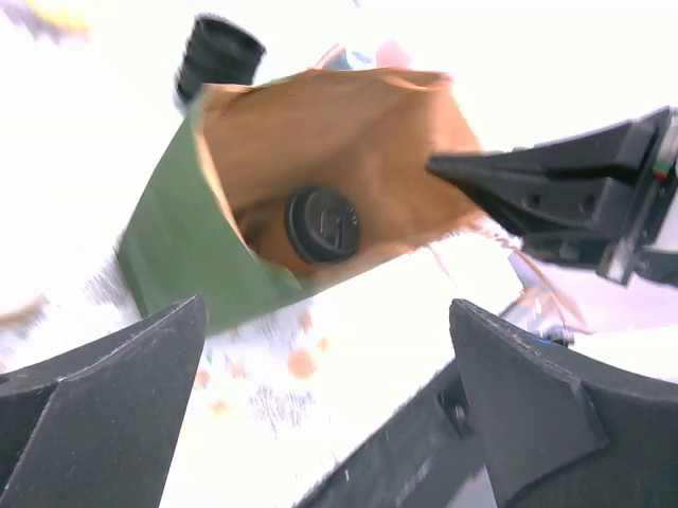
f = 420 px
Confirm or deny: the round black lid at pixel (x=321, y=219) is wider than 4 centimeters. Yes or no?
yes
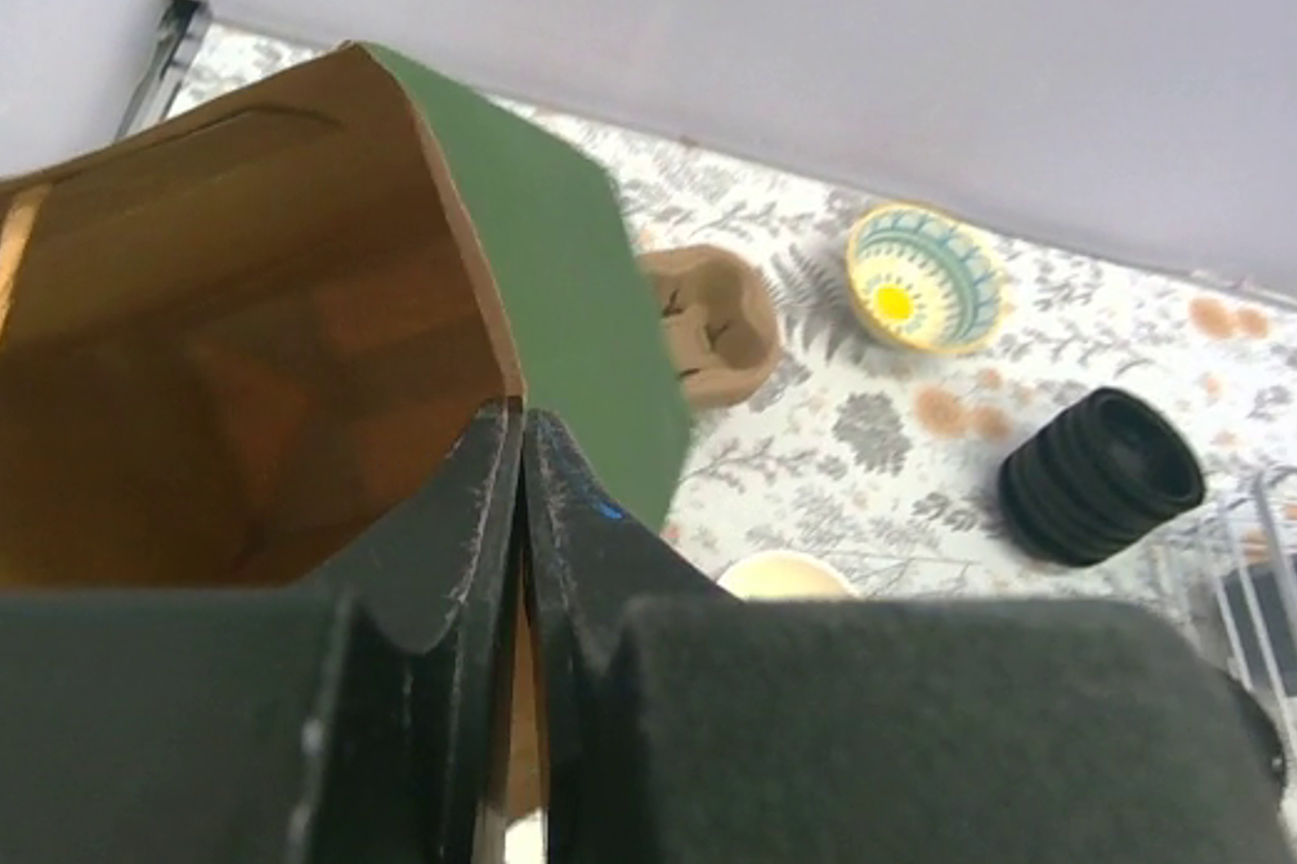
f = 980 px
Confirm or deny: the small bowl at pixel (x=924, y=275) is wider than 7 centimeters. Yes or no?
yes
